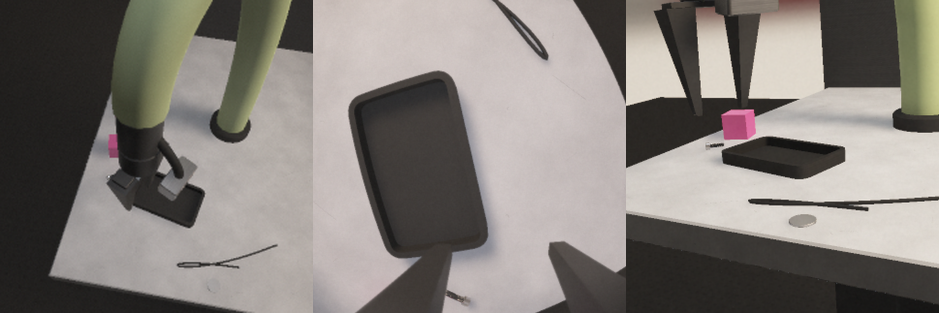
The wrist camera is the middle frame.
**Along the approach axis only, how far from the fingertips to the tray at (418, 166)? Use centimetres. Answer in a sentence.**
The approach-axis offset between the TCP and the tray at (418, 166) is 6.1 centimetres.

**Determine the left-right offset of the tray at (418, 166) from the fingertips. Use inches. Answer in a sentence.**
Compared with the fingertips, the tray at (418, 166) sits off to the side by 2.2 inches left.

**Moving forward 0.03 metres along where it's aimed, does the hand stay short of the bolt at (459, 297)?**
yes

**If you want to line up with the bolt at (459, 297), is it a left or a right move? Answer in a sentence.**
Relative to my fingers, the bolt at (459, 297) is on my left.

